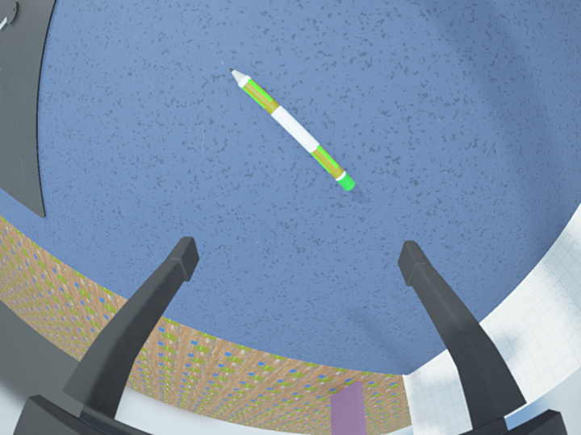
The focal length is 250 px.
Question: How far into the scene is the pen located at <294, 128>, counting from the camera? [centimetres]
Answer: Approximately 14.5 cm.

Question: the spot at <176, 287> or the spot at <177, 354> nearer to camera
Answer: That would be the spot at <176, 287>.

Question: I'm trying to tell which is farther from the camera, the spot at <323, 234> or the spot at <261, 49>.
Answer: The spot at <323, 234> is further away.

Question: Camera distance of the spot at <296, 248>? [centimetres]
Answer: 20.3 cm or so.

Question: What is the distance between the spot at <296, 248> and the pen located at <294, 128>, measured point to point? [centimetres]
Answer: Roughly 9.8 cm.

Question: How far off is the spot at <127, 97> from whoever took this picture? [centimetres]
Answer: About 14.2 cm.

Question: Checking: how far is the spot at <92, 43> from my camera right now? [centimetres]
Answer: I'd say 11.6 cm.

